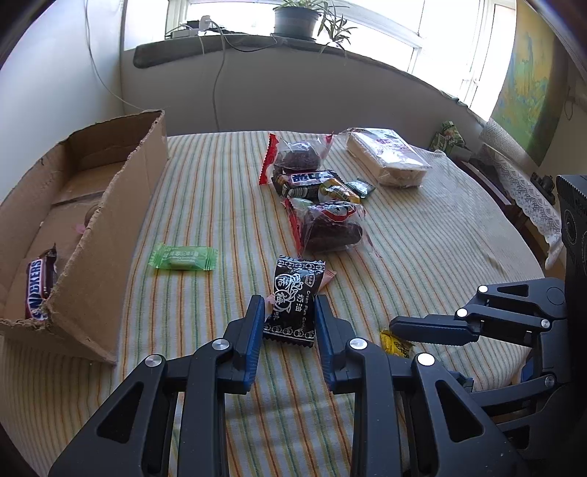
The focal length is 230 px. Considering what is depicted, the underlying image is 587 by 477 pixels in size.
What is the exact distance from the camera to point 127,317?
110mm

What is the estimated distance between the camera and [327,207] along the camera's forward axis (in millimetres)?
156

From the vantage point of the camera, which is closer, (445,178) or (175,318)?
(175,318)

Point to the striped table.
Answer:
(422, 257)

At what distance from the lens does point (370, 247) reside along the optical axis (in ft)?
0.606

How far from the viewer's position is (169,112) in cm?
51.1

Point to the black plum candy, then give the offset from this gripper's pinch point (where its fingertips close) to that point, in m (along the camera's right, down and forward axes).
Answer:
(293, 301), offset (0.003, -0.004, -0.011)

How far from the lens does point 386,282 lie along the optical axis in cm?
16.1

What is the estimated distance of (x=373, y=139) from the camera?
0.282m

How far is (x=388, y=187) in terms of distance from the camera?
26.2 centimetres

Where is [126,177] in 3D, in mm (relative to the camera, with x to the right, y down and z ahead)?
(-107, -44, 116)

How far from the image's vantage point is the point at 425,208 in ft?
0.804

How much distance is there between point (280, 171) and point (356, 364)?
189 mm

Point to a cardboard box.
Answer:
(91,235)

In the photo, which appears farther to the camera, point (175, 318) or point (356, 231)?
point (356, 231)

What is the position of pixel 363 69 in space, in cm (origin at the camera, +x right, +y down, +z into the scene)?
(23.6, -55.6, 53.6)

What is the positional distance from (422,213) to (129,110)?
76.5 centimetres

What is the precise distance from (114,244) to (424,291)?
224 mm

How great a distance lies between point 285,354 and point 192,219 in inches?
5.13

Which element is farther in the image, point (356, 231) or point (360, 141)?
point (360, 141)
